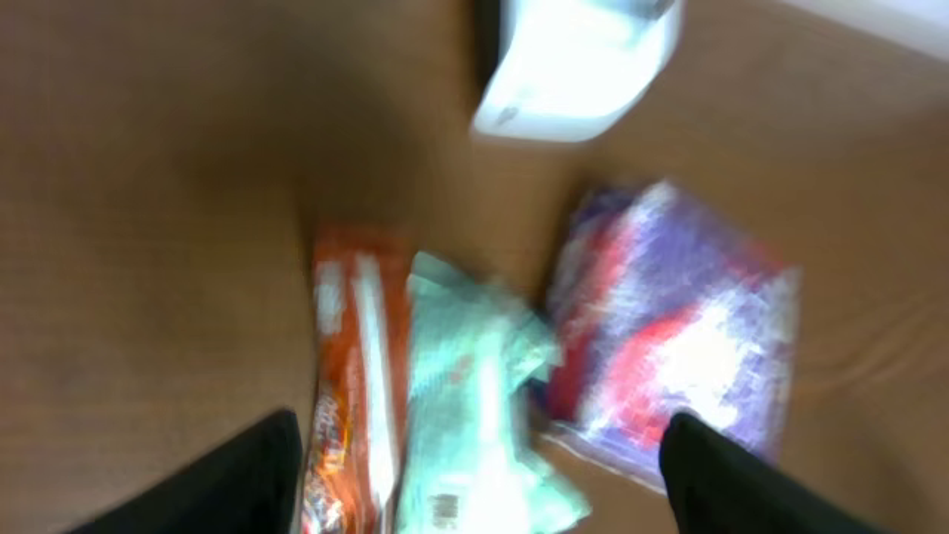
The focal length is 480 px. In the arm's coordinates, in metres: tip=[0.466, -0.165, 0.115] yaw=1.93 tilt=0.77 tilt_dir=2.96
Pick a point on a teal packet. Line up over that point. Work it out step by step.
Teal packet: pixel (482, 487)
Spot straight below the gripper: (356, 397)
Error right in the picture ≈ 0.051 m
Error up in the picture ≈ -0.036 m
Picture right, in the arm's axes = (cos(yaw), sin(yaw)) = (cos(1.93), sin(1.93)) = (-0.352, 0.936)
Picture up, in the arm's axes = (-sin(yaw), cos(yaw)) = (-0.936, -0.352)
Move = error right × picture right + error up × picture up = 0.051 × (-0.352, 0.936) + (-0.036) × (-0.936, -0.352) = (0.016, 0.060) m
Goal = tip + move = (0.466, -0.165) + (0.016, 0.060) = (0.482, -0.105) m
Length of the move = √(0.016² + 0.060²) = 0.062 m
Lined up already (within 0.02 m)? 0.062 ≥ 0.02, so no
